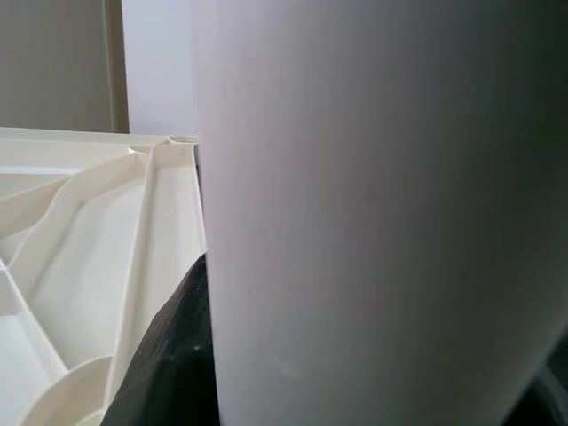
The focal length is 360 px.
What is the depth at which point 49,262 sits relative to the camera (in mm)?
246

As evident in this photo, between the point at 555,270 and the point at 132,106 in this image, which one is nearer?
the point at 555,270

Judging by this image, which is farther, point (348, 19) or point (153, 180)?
point (153, 180)

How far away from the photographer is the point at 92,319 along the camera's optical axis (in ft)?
0.671

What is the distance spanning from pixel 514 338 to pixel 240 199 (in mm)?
50

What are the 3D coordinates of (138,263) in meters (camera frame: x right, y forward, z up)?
(-0.103, 0.256, -0.039)

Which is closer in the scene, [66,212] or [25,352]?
[25,352]

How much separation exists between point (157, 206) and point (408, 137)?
13.32 inches

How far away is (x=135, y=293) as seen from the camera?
226 millimetres

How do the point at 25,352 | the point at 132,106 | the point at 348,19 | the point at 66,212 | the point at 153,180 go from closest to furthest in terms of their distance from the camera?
the point at 348,19, the point at 25,352, the point at 66,212, the point at 153,180, the point at 132,106

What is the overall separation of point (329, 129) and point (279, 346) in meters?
0.036

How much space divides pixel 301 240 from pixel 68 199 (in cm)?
34.6

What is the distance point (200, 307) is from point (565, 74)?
0.221 ft

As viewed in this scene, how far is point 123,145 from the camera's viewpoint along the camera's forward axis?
49.7 cm

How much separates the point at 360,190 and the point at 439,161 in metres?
0.011

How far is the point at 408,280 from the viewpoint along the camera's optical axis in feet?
0.169

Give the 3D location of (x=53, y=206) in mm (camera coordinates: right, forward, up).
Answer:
(-199, 311, 1)

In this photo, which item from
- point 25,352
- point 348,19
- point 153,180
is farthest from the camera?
point 153,180

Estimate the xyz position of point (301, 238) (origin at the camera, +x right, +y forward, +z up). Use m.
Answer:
(0.003, 0.053, -0.004)

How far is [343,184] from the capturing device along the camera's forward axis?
48mm

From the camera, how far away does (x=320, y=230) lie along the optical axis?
0.051 m

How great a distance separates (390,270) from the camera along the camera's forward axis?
51 mm

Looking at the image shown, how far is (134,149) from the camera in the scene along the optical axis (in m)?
0.493
